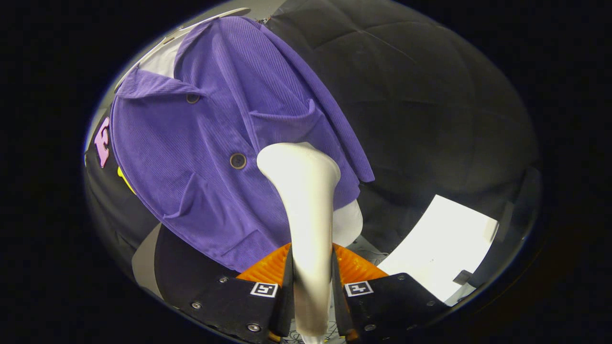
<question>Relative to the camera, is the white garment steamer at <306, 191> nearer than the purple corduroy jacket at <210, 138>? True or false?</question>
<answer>true</answer>
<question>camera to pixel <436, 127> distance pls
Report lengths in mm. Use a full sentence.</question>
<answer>From the lens, pixel <436, 127> is about 393 mm away.</answer>
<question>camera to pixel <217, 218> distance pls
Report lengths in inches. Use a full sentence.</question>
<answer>From where the picture was taken, pixel <217, 218> is about 7.6 in away.</answer>
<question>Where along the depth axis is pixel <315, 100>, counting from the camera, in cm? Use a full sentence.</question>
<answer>The depth of pixel <315, 100> is 18.6 cm.</answer>
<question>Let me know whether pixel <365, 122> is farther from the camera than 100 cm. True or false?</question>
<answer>false</answer>
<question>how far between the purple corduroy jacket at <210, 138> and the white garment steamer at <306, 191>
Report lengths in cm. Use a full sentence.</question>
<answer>The distance from the purple corduroy jacket at <210, 138> to the white garment steamer at <306, 191> is 14.6 cm.</answer>
